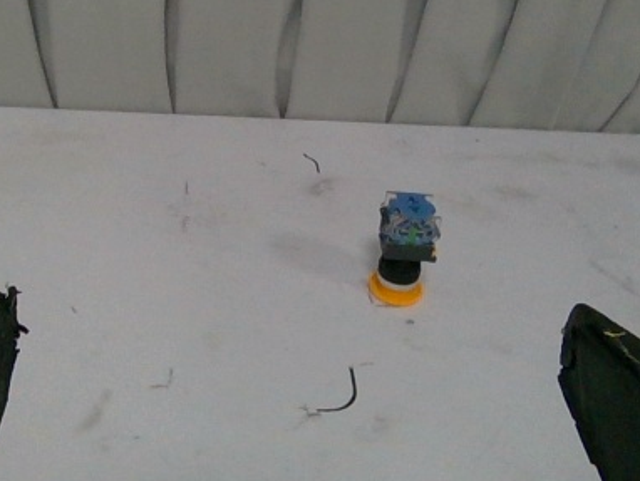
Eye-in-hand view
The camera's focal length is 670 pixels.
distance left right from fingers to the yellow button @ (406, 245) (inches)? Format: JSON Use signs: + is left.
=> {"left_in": -4.5}
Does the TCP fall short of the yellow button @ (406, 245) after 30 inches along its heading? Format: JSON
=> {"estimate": false}
